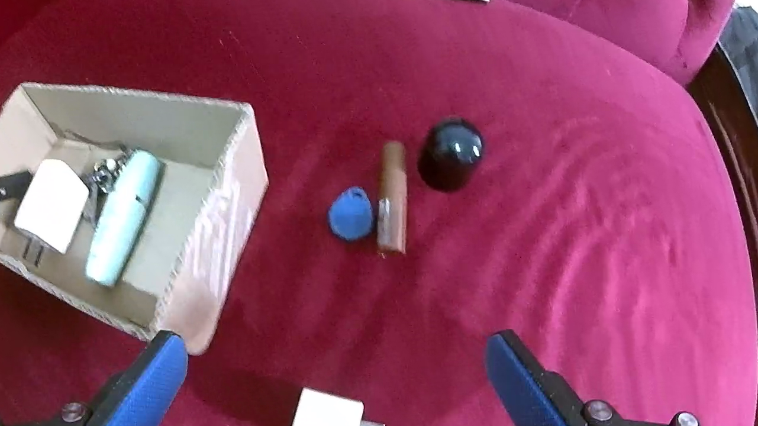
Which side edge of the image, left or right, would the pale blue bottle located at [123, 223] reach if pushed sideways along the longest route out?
Right.

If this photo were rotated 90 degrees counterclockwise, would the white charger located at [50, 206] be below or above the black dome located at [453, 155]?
Below.

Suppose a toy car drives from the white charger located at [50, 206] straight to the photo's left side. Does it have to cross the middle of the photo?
No.

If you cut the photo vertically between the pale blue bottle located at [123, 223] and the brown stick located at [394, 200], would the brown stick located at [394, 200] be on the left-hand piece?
No.

